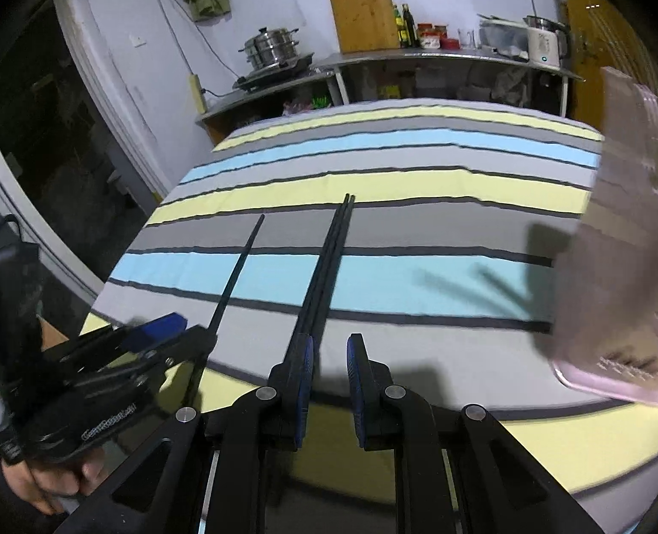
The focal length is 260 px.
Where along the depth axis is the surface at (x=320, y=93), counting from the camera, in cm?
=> Its depth is about 96.6 cm.
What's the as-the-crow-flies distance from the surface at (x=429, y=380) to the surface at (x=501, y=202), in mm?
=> They're about 154 mm apart.
